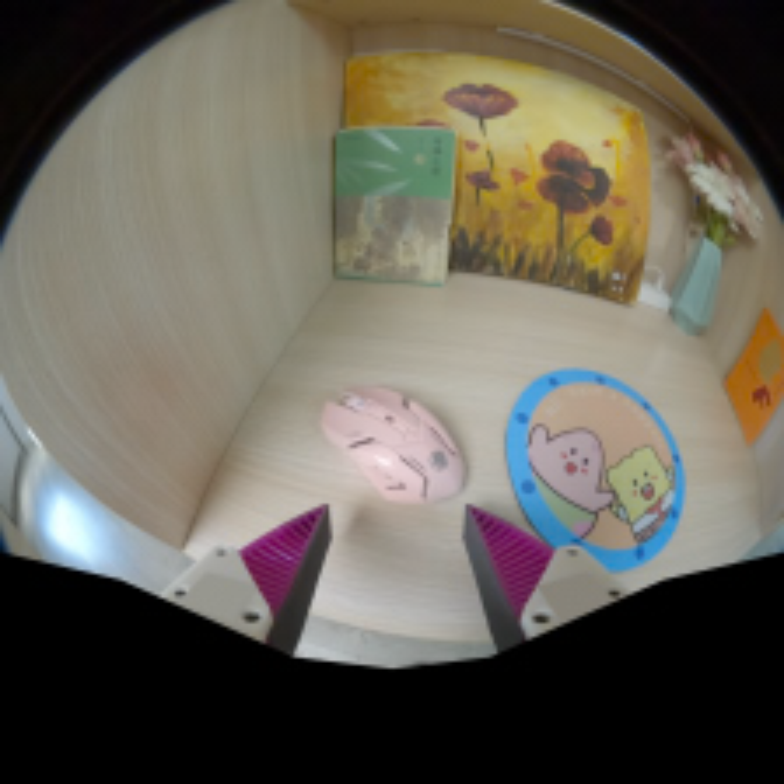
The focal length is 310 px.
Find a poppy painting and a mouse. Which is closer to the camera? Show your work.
Poppy painting: at (554, 169), depth ≈ 30.2 cm
Mouse: at (390, 435), depth ≈ 20.6 cm
Depths: 20.6 < 30.2
Closer: mouse
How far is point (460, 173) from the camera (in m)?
0.348
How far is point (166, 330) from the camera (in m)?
0.162
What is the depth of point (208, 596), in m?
0.064
